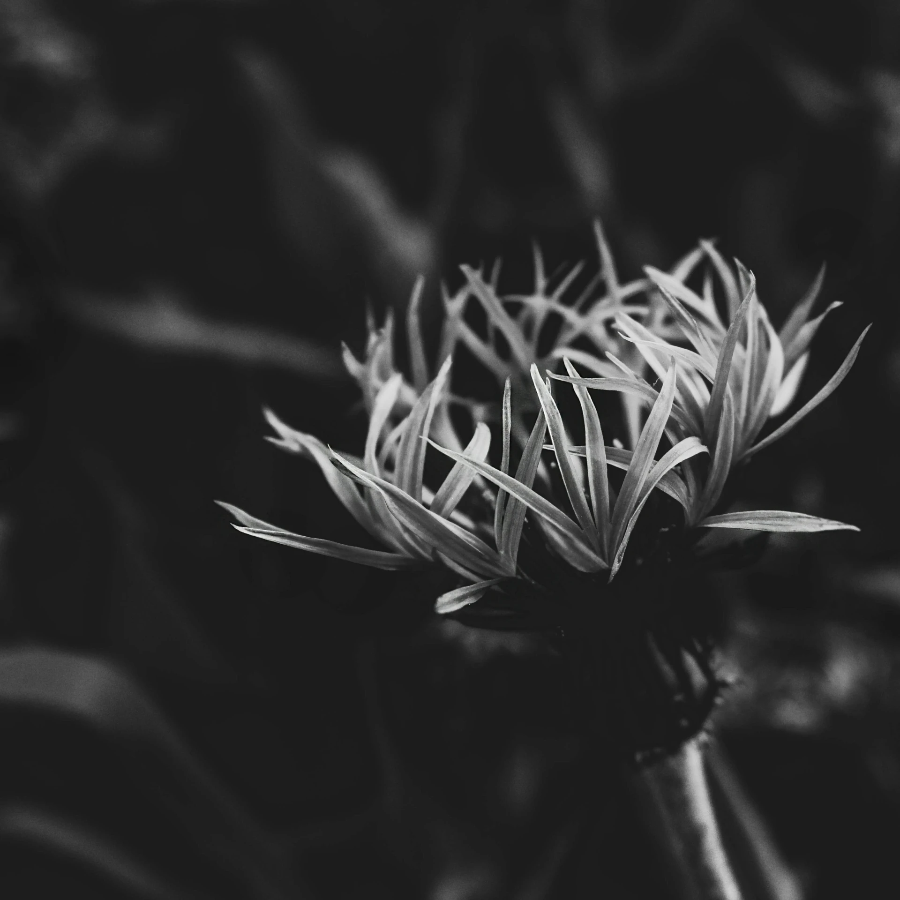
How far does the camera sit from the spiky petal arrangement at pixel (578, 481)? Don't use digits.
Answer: four inches
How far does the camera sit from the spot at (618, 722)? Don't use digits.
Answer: five inches
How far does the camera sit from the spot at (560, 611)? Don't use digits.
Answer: four inches
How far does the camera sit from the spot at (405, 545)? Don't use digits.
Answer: four inches
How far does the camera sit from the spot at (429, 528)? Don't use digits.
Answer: four inches
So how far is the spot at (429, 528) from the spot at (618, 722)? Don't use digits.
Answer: one inch
